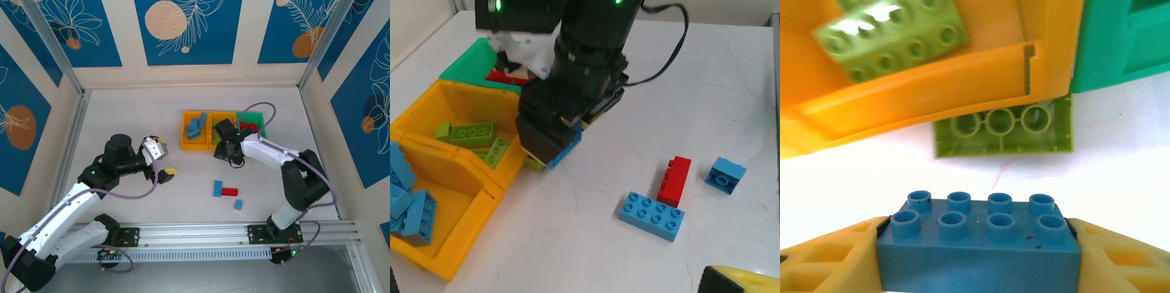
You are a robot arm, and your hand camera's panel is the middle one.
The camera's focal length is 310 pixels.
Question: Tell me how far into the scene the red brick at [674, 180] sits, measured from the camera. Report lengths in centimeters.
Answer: 34.7 centimeters

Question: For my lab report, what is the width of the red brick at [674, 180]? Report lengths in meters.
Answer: 0.024 meters

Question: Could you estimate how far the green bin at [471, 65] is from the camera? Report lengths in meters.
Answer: 0.505 meters

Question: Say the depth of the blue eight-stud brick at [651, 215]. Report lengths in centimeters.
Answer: 33.6 centimeters

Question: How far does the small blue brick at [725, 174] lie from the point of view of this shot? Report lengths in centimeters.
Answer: 35.0 centimeters

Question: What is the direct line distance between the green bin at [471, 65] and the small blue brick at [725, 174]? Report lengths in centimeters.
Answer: 40.3 centimeters

